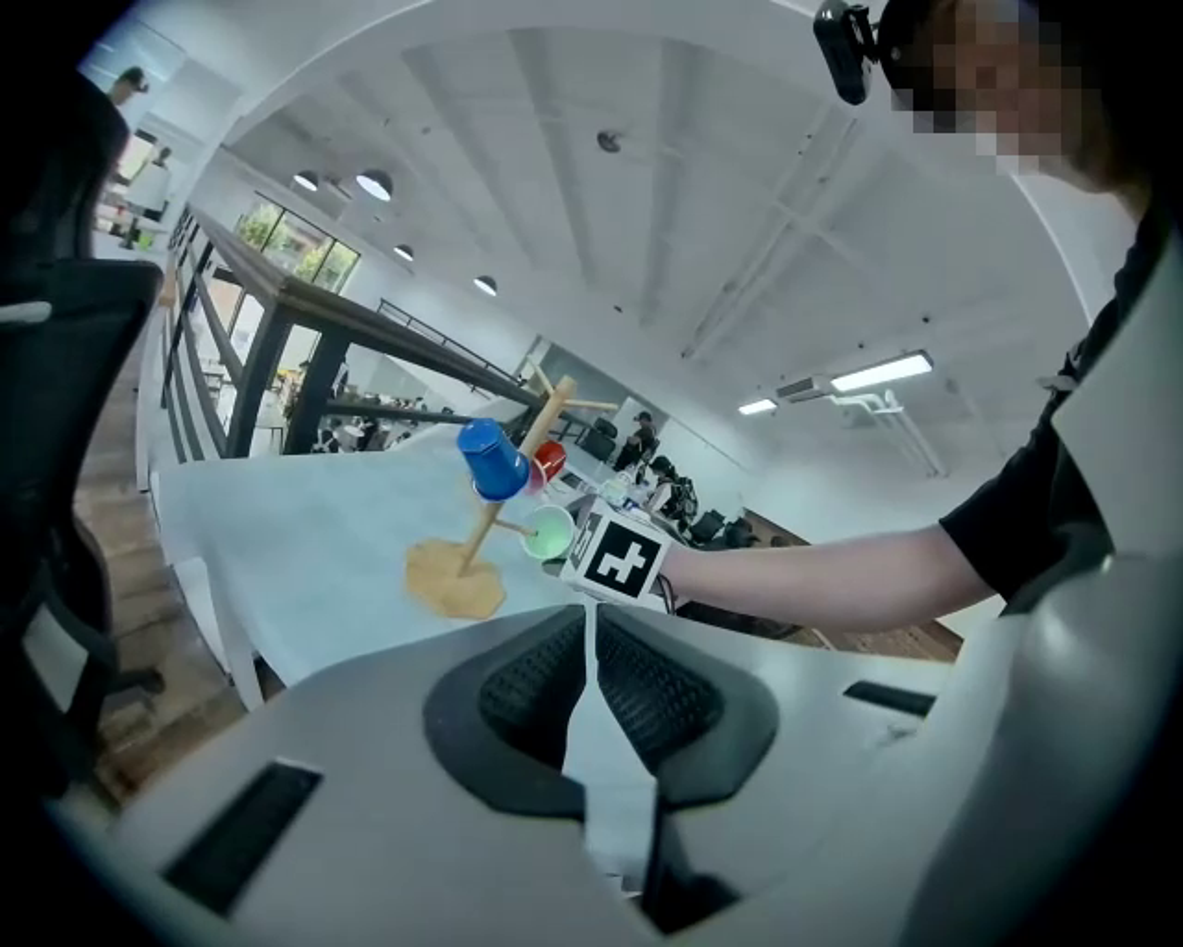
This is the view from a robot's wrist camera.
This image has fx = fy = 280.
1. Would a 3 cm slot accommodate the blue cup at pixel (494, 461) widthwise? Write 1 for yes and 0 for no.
0
